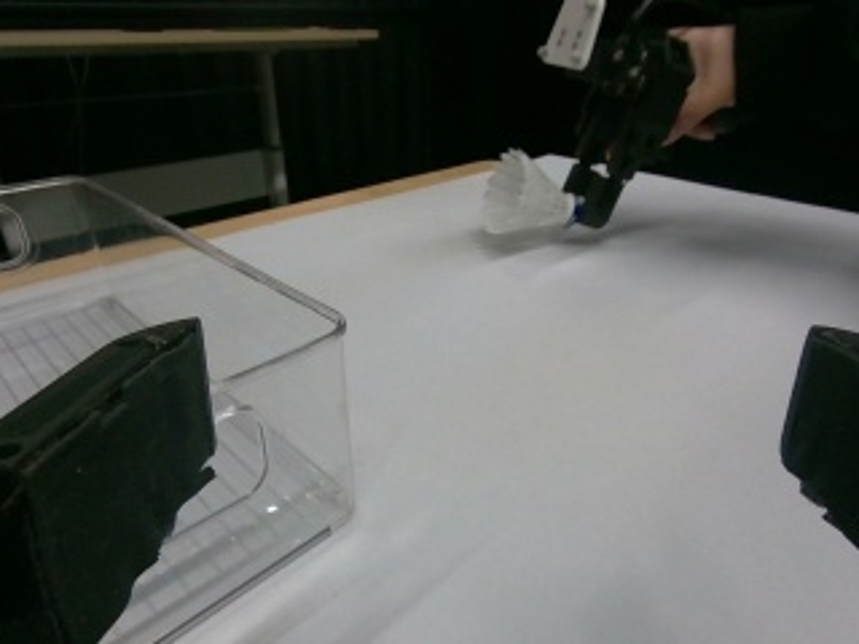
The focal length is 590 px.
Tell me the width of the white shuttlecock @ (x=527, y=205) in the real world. 0.057 m
